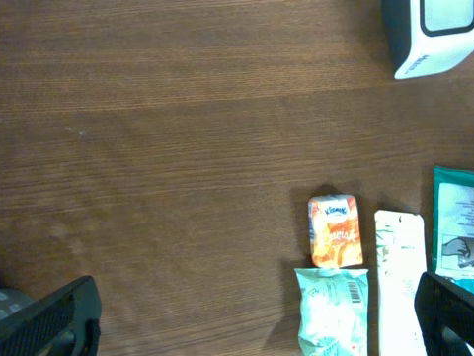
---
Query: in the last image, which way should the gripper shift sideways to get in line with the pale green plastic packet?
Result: right
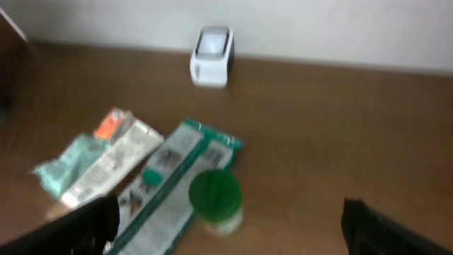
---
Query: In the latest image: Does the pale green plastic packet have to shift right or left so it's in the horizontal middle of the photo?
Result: right
